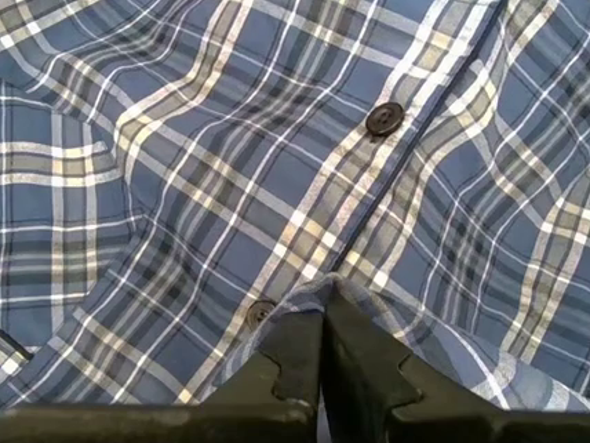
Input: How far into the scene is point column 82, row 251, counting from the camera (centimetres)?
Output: Roughly 22.8cm from the viewpoint.
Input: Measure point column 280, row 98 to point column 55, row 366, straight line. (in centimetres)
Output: Just about 17.4cm.
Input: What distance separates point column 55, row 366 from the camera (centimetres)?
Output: I'd estimate 20.8cm.
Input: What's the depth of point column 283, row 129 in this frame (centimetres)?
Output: Point column 283, row 129 sits about 21.3cm away.
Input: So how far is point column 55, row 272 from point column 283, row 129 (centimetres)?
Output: The distance is about 13.8cm.
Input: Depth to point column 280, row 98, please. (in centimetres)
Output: Its depth is about 22.8cm.
